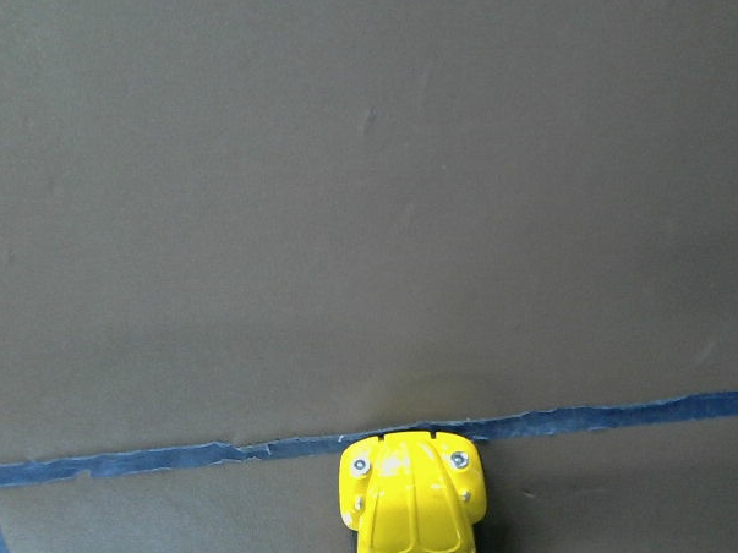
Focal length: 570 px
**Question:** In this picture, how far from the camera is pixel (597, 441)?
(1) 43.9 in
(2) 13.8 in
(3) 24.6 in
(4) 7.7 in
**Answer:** 4

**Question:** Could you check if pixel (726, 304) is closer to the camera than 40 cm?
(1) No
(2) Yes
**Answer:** 2

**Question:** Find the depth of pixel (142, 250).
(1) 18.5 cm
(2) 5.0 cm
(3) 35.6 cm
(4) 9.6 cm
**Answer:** 1

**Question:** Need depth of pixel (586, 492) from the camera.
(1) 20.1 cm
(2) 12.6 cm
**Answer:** 1

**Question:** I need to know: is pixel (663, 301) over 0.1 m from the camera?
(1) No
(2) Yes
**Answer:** 2

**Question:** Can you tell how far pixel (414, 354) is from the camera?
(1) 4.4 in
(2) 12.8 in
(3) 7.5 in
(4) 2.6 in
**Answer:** 3

